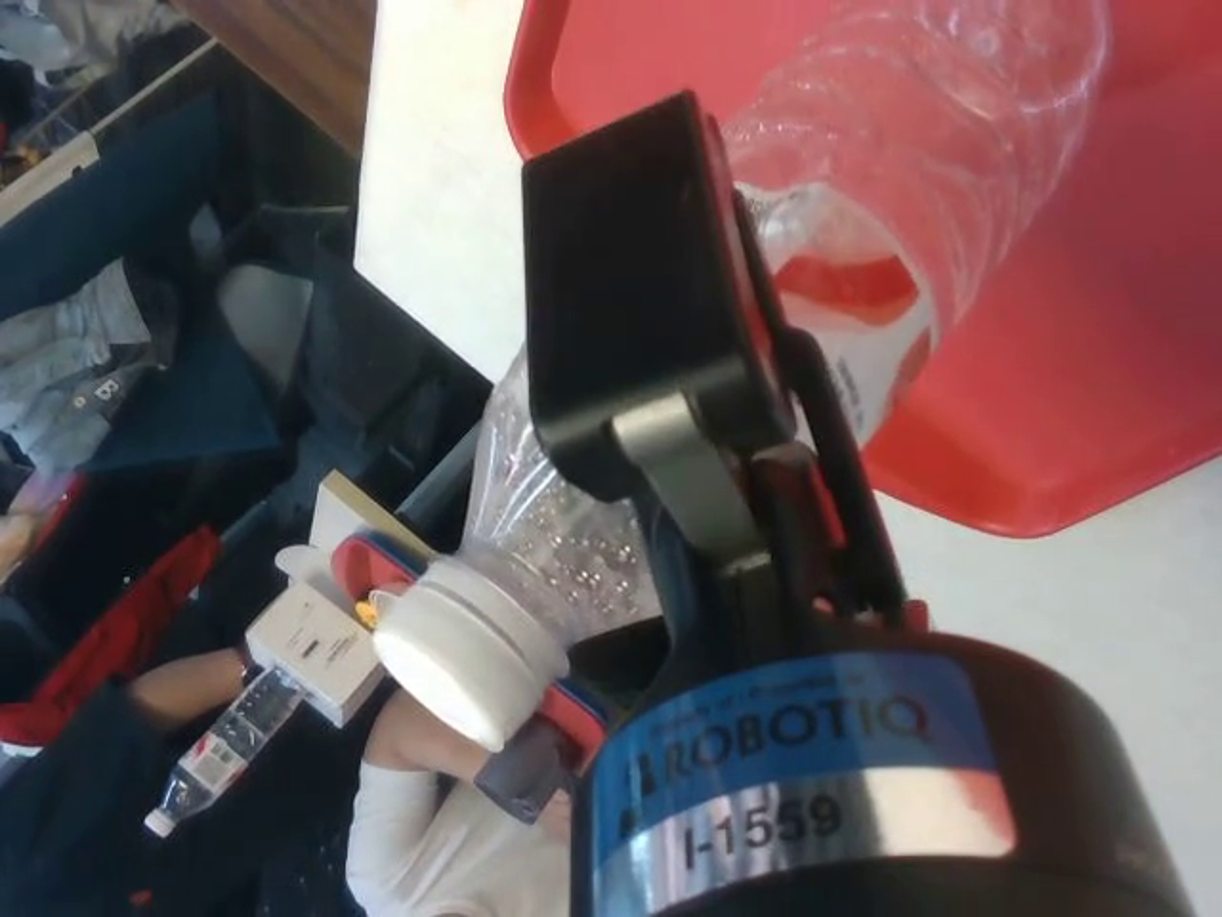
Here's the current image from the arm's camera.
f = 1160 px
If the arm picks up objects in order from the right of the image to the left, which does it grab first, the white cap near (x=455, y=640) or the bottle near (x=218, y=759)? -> the white cap
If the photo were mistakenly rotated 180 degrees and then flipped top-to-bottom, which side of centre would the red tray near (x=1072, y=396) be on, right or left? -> left
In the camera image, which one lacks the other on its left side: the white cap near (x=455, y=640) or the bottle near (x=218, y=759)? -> the bottle
